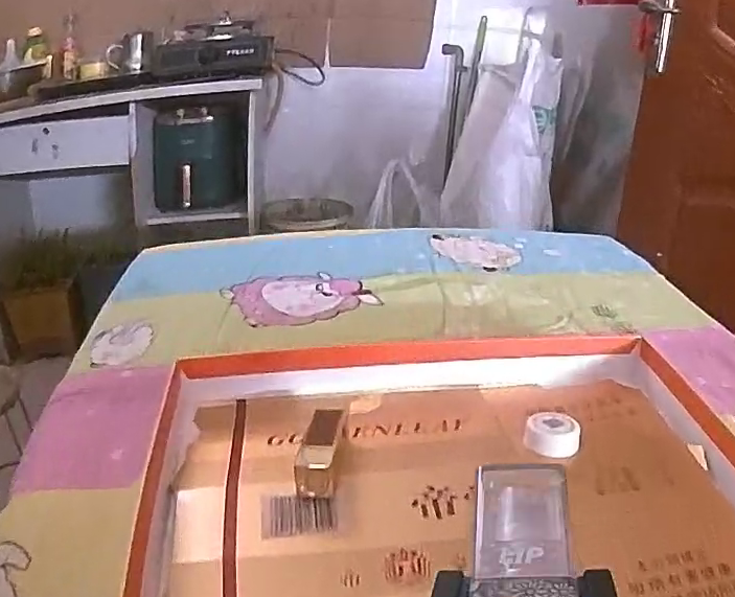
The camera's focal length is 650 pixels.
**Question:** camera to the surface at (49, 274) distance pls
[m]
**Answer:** 1.827 metres

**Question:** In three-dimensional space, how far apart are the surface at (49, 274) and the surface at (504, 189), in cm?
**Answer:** 135.8 centimetres

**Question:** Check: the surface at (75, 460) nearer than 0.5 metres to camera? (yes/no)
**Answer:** Yes

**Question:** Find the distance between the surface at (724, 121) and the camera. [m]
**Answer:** 0.836 metres

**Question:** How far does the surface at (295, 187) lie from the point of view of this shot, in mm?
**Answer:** 2138 millimetres

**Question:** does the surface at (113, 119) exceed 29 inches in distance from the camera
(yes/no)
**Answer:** Yes

